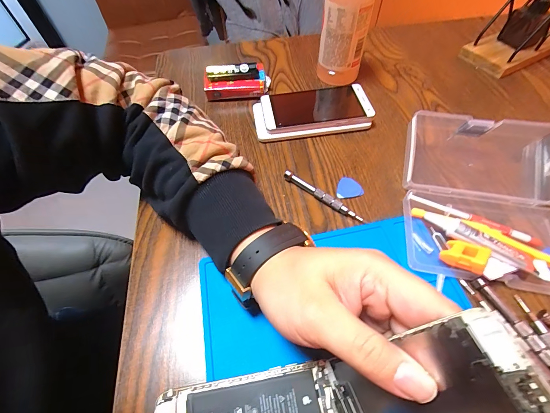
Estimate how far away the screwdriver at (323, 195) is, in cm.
30.4
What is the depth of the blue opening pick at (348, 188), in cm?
31.3
